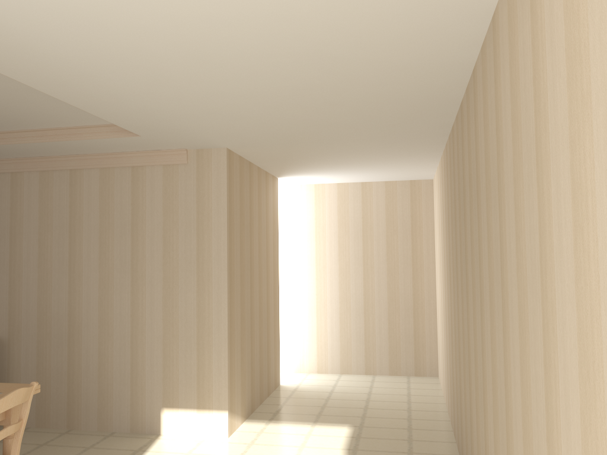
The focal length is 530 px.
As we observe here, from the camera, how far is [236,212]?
4.84 meters

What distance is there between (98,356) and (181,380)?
0.81 metres

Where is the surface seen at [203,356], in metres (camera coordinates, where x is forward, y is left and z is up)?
(4.55, 0.86, -1.12)

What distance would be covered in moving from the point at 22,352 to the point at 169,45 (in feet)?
12.4

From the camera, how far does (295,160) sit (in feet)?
17.4

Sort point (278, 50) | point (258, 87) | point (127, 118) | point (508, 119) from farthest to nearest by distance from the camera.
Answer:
point (127, 118) > point (258, 87) > point (278, 50) > point (508, 119)

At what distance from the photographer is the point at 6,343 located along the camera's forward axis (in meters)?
4.92

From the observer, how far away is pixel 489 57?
2.23 meters

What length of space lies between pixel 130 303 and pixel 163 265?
18.5 inches

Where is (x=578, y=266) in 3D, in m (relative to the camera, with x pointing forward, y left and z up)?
(1.14, -0.60, -0.09)

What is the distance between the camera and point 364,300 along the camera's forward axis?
22.3 feet

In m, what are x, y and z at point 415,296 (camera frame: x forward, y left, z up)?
(6.69, -1.43, -0.88)

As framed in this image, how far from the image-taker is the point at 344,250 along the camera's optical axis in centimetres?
689

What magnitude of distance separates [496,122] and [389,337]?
196 inches

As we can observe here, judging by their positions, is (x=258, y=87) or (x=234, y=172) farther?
(x=234, y=172)

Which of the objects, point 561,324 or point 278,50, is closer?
point 561,324

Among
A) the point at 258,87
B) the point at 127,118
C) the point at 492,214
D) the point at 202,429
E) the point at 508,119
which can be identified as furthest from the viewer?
the point at 202,429

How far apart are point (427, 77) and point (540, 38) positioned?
149cm

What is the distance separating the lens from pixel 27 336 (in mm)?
4882

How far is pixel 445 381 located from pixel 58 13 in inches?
187

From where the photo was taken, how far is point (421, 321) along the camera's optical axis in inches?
262

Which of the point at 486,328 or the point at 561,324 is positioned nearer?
the point at 561,324

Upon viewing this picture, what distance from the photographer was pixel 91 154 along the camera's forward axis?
480 cm
